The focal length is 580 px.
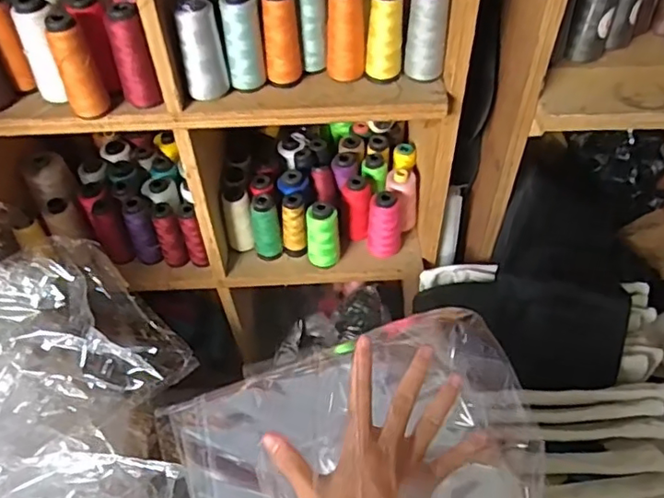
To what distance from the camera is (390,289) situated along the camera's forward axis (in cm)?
114.3

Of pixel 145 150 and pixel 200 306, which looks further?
pixel 200 306

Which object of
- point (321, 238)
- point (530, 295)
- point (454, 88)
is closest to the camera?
point (454, 88)

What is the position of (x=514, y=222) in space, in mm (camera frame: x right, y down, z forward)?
(268, -39, 854)

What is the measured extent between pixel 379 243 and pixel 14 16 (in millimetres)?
569

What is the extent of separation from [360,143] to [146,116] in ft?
1.241

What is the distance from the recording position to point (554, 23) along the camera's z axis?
648 mm

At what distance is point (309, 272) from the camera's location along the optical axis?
3.064ft

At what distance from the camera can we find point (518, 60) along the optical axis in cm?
71.5

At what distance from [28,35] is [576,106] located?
645 millimetres

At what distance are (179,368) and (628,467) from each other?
58.2 cm

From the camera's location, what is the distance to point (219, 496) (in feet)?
1.780

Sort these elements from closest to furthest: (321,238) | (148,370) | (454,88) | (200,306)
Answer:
1. (148,370)
2. (454,88)
3. (321,238)
4. (200,306)

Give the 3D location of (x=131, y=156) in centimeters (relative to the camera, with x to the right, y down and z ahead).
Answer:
(-33.2, -15.2, 96.3)

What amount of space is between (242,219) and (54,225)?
286 millimetres

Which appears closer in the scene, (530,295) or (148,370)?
(148,370)

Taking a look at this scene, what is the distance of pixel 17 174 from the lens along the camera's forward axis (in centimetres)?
94.6

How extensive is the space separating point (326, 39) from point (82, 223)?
483 millimetres

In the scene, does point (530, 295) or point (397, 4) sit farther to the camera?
point (530, 295)

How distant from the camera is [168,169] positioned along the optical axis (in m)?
0.938

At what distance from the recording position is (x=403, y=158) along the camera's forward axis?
0.957 m

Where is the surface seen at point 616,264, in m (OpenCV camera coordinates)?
(0.421, 0.023, 0.856)

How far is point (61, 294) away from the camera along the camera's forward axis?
26.75 inches
